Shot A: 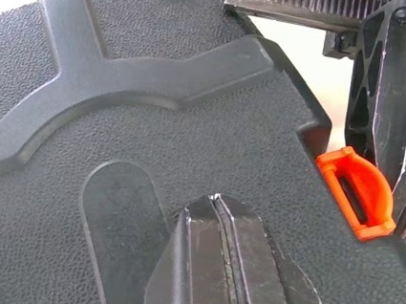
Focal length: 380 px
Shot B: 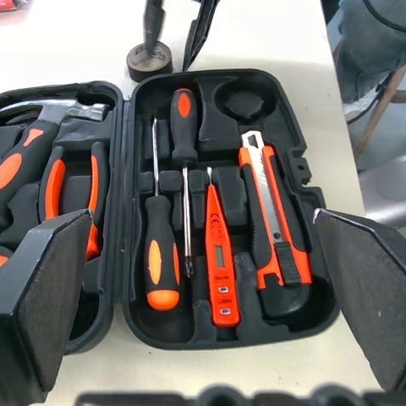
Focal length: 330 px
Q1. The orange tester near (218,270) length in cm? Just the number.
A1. 10.2

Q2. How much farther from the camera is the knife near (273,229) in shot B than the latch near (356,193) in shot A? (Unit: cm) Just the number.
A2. 12.7

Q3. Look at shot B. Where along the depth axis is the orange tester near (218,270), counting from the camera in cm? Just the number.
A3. 21.7

